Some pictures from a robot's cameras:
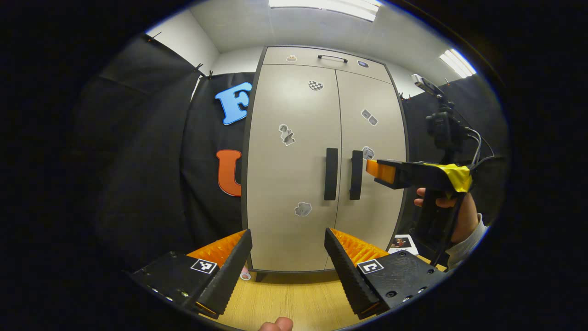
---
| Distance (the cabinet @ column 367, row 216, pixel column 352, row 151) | 0.219 metres |
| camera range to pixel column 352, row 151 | 0.365 metres |
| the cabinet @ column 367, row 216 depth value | 0.368 metres |
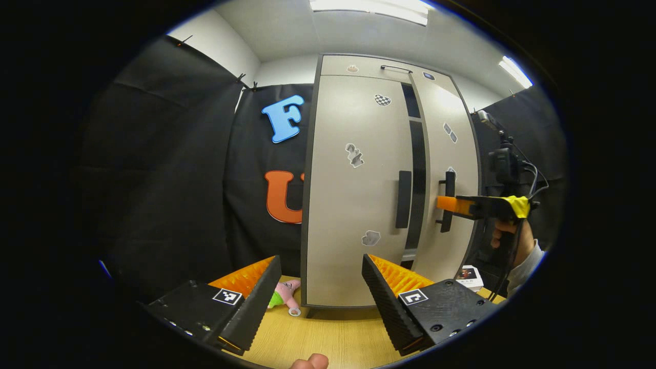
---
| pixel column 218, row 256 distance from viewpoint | 0.628 metres |
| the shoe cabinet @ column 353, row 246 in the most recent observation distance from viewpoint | 0.352 metres |
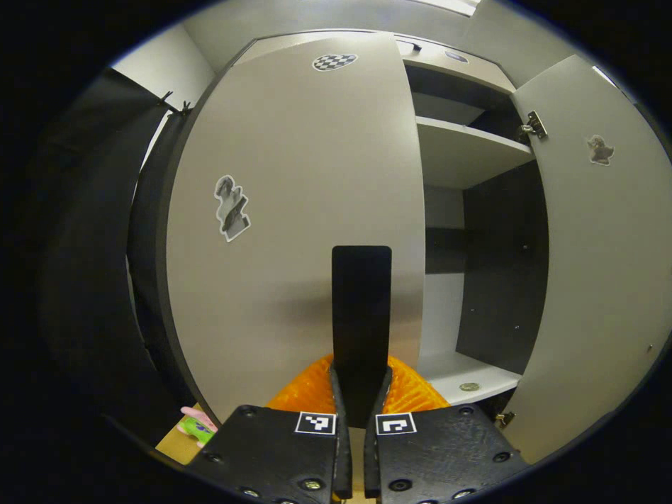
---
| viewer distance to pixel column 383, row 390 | 0.090 metres |
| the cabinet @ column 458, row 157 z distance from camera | 0.290 metres |
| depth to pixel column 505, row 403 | 0.228 metres |
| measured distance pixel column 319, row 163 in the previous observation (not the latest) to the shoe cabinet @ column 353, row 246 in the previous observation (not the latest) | 0.228 metres |
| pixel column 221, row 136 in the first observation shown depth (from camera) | 0.774 metres |
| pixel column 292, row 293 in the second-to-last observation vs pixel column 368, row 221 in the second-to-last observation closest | pixel column 368, row 221 in the second-to-last observation |
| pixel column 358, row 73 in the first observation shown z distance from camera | 0.379 metres |
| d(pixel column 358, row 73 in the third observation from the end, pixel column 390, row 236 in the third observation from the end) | 0.659 metres |
